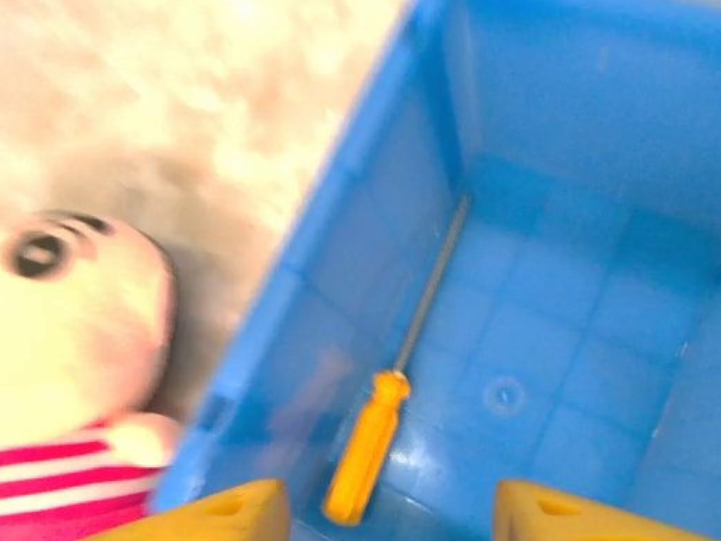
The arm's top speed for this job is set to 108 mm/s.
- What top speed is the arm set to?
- 108 mm/s
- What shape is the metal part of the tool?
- Long, thin and straight
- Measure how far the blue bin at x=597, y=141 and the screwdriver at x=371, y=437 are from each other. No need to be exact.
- about 16 cm
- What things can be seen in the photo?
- A screwdriver, a blue bin, a plush doll and yellow gripper fingers
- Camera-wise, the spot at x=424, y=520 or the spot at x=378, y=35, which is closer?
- the spot at x=424, y=520
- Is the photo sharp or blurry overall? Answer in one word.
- Blurry
